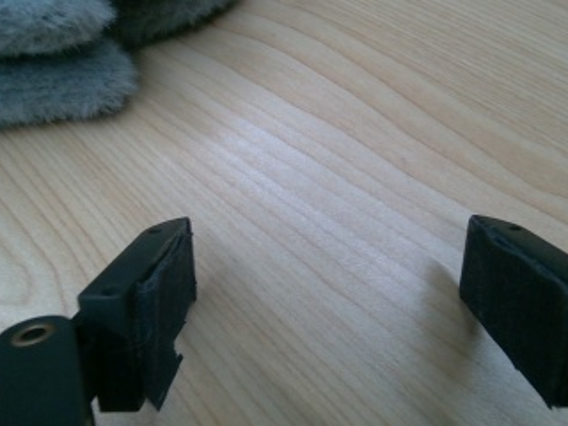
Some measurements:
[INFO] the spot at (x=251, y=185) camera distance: 12 centimetres
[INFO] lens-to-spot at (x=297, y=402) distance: 9 centimetres
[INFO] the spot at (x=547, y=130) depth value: 13 centimetres
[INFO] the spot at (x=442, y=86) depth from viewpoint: 14 centimetres
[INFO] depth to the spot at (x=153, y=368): 7 centimetres
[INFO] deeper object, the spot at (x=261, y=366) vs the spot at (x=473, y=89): the spot at (x=473, y=89)
